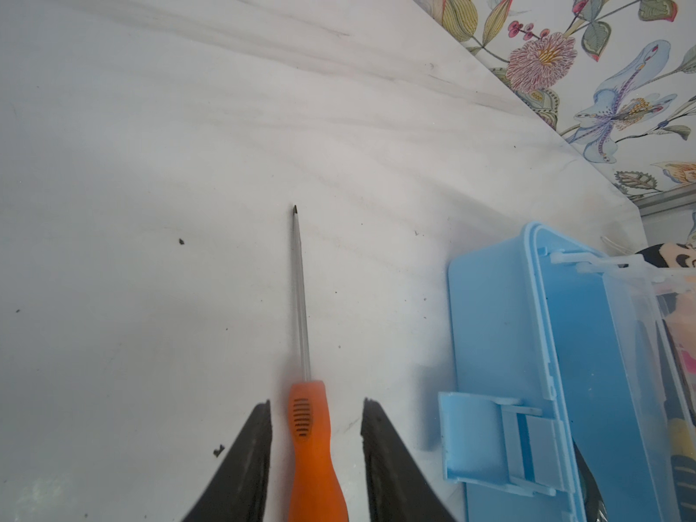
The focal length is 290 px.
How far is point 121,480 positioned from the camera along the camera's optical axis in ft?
0.377

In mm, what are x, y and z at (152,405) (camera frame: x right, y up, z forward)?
(-89, -61, 126)

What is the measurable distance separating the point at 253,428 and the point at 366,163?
0.671 ft

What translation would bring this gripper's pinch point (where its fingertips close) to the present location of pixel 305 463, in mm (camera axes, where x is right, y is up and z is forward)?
(-11, -43, 48)

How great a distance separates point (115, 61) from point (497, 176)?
1.213 feet

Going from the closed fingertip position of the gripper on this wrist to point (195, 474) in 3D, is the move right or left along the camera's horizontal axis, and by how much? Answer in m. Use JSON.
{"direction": "left", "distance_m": 0.060}

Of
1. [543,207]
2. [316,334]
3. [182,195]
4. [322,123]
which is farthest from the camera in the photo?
[543,207]

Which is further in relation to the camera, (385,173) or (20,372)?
(385,173)

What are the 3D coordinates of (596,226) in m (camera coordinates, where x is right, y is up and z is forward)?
(0.385, 0.051, 0.500)

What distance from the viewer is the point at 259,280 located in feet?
0.551

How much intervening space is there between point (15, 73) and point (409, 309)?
0.259 meters

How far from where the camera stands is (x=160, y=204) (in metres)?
0.146

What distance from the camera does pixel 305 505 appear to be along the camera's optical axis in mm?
136

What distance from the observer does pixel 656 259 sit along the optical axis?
0.453m

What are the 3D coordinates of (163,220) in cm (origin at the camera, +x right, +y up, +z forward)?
(-9.8, 2.0, 14.5)

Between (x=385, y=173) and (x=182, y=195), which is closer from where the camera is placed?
(x=182, y=195)

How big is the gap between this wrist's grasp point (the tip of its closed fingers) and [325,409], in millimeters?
63

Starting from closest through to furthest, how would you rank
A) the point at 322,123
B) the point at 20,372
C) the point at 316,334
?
the point at 20,372 < the point at 316,334 < the point at 322,123

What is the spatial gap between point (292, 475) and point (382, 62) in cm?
32.2

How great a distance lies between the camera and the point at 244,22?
20.3 cm

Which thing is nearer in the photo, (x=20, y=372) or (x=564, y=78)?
(x=20, y=372)

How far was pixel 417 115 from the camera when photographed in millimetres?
299

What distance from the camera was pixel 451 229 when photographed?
0.936ft

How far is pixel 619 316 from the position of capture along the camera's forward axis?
0.875 feet

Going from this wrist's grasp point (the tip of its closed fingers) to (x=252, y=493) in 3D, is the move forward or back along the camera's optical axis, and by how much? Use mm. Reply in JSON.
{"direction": "back", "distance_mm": 26}

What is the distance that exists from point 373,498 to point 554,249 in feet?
0.796

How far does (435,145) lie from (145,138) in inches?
10.07
